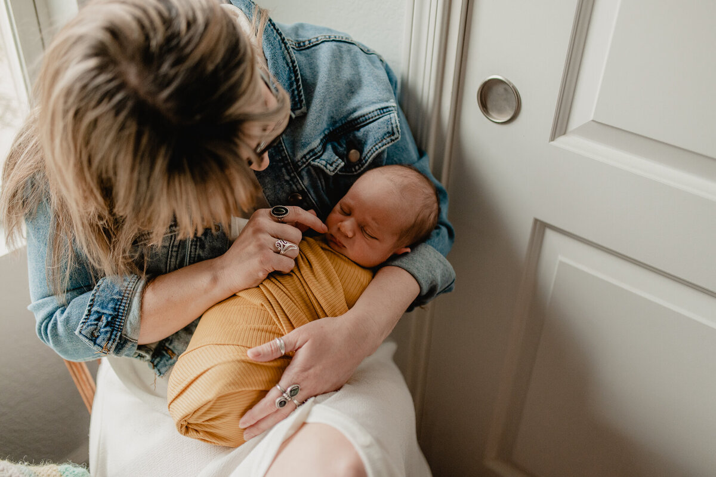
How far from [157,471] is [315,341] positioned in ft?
1.10

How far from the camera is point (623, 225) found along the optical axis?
2.65 feet

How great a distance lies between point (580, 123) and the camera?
2.64 feet

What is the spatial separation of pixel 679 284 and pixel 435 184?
396 millimetres

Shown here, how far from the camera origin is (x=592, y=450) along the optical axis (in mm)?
1040

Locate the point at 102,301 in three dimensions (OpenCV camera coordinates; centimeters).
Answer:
(-36, 9, 78)

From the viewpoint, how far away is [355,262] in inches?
36.0

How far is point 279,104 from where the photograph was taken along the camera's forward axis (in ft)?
2.08

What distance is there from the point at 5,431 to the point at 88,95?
1.03 metres

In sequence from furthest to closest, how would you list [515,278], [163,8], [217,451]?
1. [515,278]
2. [217,451]
3. [163,8]

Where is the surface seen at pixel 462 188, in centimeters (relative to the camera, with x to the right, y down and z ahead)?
(19, -9, 100)

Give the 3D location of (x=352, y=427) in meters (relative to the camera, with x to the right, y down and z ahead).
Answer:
(-0.01, 0.25, 0.71)

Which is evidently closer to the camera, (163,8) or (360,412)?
(163,8)

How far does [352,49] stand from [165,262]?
18.0 inches

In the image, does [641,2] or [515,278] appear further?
[515,278]

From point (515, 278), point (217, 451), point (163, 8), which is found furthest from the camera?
point (515, 278)

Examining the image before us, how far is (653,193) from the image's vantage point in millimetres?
759

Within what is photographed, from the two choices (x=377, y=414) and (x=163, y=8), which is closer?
(x=163, y=8)

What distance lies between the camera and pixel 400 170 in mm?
892

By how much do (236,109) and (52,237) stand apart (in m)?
0.37

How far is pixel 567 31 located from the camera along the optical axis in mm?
750

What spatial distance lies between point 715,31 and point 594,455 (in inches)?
30.3

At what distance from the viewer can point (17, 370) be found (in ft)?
3.97
